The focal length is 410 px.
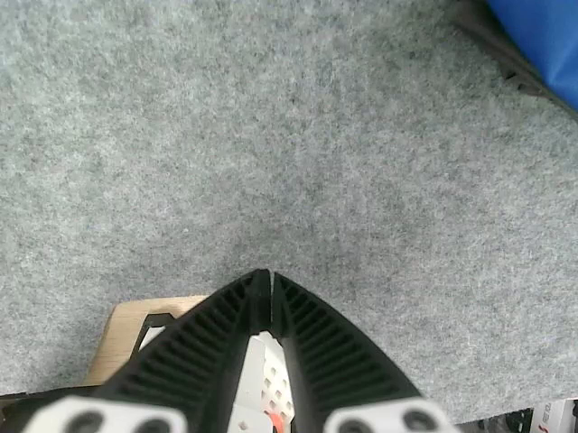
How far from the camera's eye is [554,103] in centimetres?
19.0

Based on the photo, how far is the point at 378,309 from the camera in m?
0.229

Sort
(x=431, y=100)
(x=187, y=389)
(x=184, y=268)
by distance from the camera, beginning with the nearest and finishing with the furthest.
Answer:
1. (x=187, y=389)
2. (x=431, y=100)
3. (x=184, y=268)

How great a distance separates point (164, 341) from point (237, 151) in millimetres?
121

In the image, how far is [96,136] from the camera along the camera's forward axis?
0.198 metres

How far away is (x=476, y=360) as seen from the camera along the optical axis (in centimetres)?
24.1

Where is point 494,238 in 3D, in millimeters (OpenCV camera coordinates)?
(104, 11, 217)

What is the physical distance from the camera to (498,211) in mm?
211

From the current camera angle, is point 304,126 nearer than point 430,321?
Yes

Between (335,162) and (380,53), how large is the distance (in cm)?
5.3

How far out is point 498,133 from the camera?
196 millimetres

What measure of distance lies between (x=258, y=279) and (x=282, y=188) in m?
0.084

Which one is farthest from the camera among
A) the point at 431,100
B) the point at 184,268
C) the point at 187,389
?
the point at 184,268

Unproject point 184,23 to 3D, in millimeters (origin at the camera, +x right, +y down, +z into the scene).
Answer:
(-49, -84, 178)

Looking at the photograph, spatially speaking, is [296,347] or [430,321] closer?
[296,347]

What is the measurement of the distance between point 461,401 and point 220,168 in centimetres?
20.0

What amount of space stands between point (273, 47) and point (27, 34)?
0.359 feet

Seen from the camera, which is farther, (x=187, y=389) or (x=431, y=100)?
(x=431, y=100)

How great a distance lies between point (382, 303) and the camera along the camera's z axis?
22.8cm

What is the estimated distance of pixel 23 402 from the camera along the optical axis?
0.249m

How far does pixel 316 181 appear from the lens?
8.07 inches

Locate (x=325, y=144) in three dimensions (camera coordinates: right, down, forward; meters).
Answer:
(0.014, -0.035, 0.198)

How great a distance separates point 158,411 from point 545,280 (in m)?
0.224
